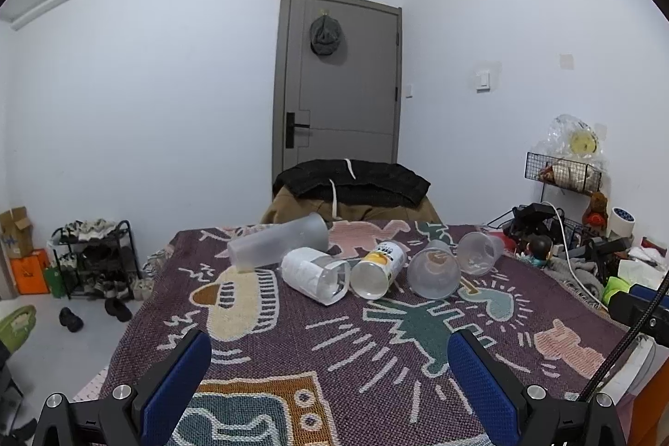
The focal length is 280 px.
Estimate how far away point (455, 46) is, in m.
1.143
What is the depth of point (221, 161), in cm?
165.8
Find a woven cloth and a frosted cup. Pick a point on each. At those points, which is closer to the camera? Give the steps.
Woven cloth: pixel (334, 415), depth ≈ 23.6 cm
Frosted cup: pixel (262, 248), depth ≈ 50.9 cm
Depths: 23.6 < 50.9
Closer to the camera: woven cloth
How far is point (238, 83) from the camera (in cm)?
149.3
